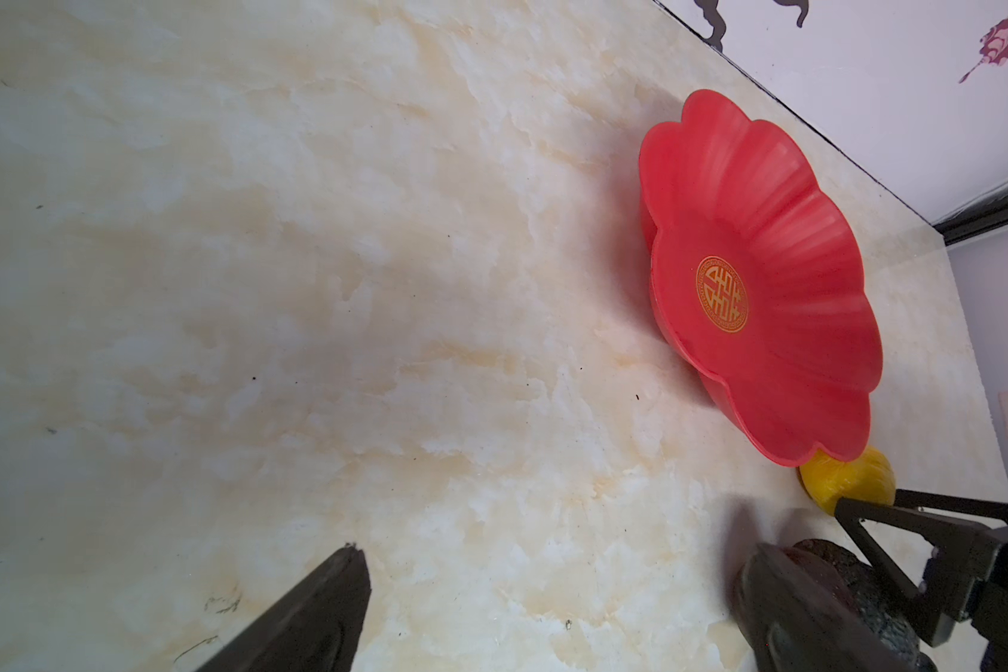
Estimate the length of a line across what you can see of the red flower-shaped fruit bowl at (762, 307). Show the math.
True size ~ 23.9 cm
Edge pixels: (711, 90), (800, 464)
Apparent size = sqrt((800 - 711)**2 + (464 - 90)**2) = 384 px
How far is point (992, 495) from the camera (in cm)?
49.2
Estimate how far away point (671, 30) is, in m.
0.377
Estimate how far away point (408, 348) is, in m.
0.189
